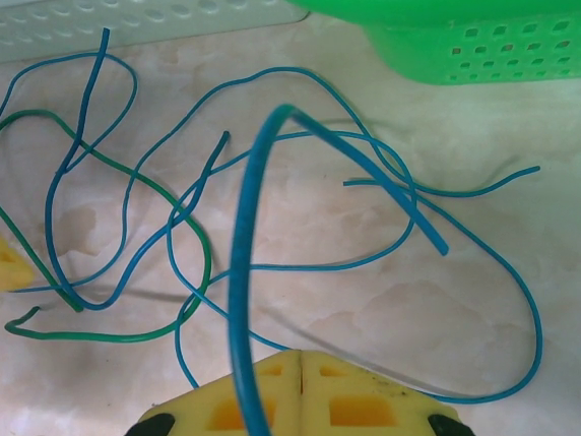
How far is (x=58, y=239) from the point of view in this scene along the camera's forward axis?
21.7 cm

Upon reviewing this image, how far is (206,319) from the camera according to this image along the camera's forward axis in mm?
178

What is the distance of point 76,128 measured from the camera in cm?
23.0

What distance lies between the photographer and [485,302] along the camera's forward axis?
0.144 meters

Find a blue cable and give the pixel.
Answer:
(241, 266)

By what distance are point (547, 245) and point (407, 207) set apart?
0.052m

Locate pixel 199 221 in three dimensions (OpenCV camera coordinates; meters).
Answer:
(-0.043, 0.001, 0.191)

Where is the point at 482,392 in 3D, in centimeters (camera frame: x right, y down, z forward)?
(6.8, 6.2, 13.8)

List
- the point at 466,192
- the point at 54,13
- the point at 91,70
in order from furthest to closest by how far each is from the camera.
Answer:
1. the point at 91,70
2. the point at 54,13
3. the point at 466,192

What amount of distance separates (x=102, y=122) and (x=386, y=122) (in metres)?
0.156

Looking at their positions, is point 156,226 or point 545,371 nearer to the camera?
point 545,371

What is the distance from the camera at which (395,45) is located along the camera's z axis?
0.136 metres

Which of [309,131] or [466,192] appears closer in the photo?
[466,192]

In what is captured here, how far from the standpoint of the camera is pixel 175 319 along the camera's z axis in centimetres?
18.4

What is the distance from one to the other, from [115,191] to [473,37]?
0.178 m

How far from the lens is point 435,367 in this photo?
5.70 inches

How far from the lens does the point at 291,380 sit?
7.5 cm

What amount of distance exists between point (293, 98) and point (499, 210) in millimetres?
103
